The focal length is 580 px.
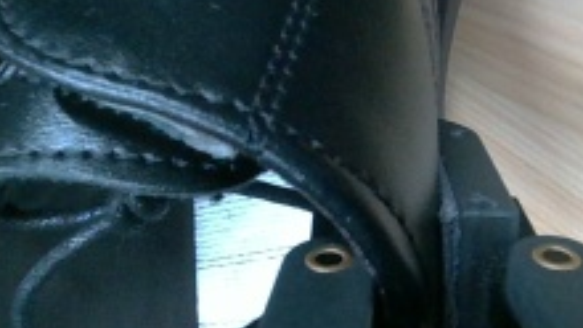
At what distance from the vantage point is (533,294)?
6.4 cm

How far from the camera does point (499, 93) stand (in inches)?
6.03

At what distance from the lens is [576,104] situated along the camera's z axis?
5.64 inches

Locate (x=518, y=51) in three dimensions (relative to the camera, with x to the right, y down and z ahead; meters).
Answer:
(0.063, -0.031, 0.151)

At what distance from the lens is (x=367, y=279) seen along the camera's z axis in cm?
7.0

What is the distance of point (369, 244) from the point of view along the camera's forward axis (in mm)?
70

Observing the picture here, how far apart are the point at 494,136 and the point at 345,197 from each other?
0.10 m

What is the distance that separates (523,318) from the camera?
63 millimetres

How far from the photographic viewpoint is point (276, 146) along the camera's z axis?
6.6 centimetres

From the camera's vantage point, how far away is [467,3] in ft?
0.52

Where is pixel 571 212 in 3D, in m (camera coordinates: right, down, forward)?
(0.073, 0.013, 0.143)

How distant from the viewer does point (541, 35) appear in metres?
0.15

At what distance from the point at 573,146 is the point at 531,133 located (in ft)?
0.04

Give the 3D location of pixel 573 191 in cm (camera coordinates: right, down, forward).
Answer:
(7.4, 0.7, 14.3)
